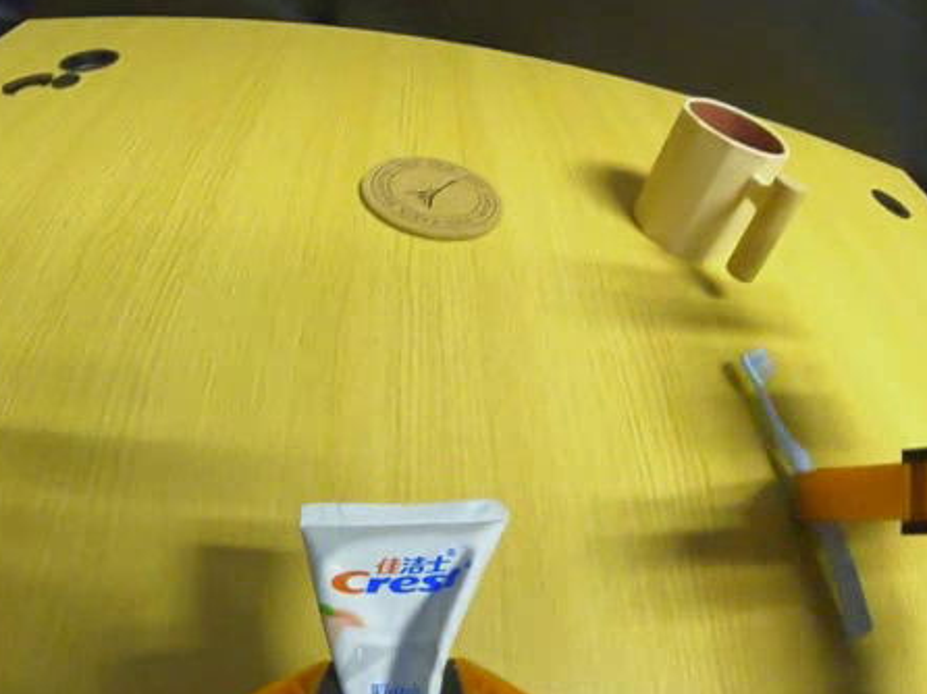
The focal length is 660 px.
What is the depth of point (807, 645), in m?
0.241
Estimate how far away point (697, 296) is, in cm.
39.7
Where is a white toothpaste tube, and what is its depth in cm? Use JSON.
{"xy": [395, 555], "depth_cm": 12.7}
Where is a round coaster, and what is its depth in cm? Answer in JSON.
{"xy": [433, 196], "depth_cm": 41.1}
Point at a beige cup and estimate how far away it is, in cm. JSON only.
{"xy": [720, 161], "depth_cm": 35.1}
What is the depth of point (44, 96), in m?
0.439
